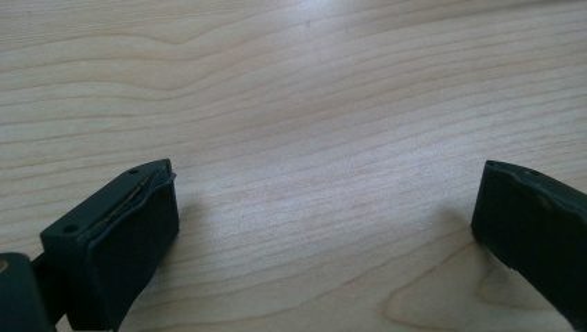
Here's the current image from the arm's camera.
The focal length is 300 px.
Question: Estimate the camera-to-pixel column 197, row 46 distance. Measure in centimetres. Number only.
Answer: 13

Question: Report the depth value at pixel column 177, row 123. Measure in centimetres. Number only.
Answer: 11

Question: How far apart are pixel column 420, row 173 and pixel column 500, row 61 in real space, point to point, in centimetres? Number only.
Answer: 7

